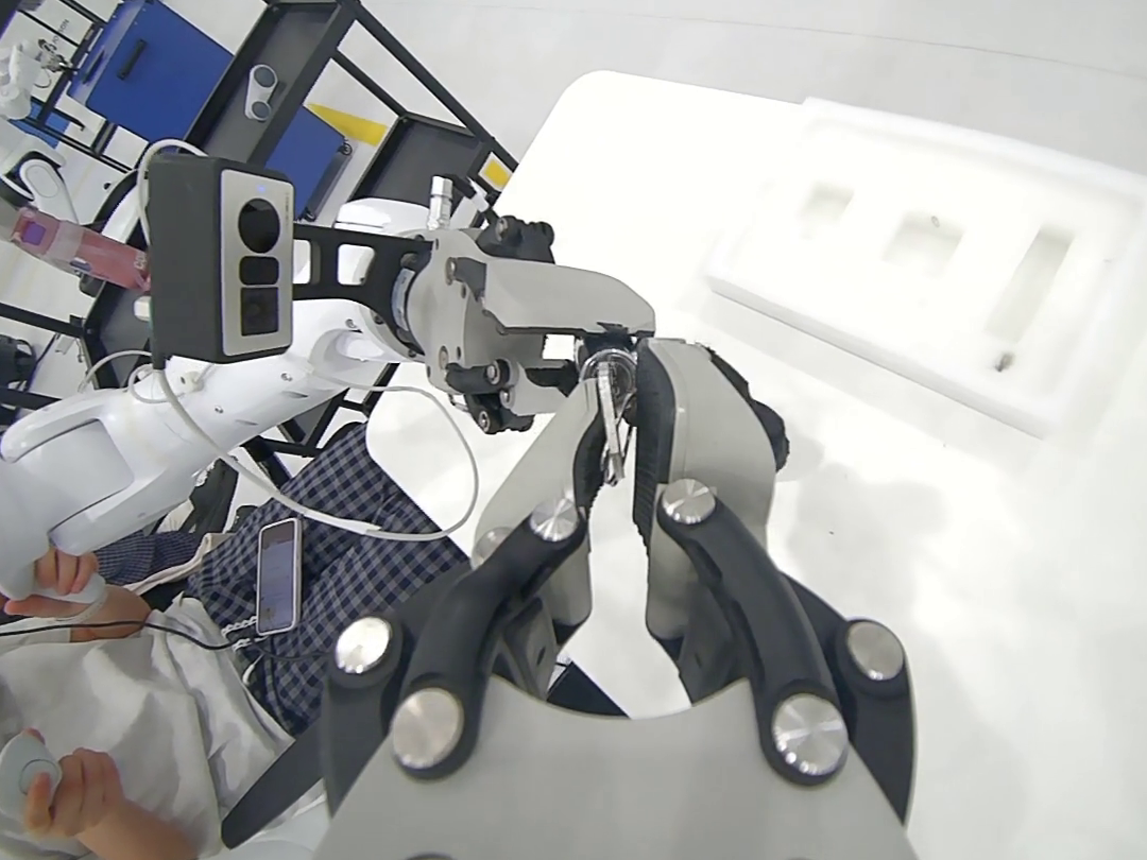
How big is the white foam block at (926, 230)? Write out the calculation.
Real span ≈ 29.6 cm
Edge pixels: (781, 165), (1112, 314)
Span in the image = √((1112 - 781)² + (314 - 165)²) = 363 px
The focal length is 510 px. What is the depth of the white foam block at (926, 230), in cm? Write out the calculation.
Depth = focal length · real span / span in the image = 510 · 29.6 / 363 = 41.6 cm
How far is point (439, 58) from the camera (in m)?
1.908
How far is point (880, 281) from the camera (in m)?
0.422
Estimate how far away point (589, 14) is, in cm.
161.6
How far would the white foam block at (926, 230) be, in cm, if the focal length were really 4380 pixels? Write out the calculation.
Depth = focal length · real span / span in the image = 4380 · 29.6 / 363 = 357.2 cm
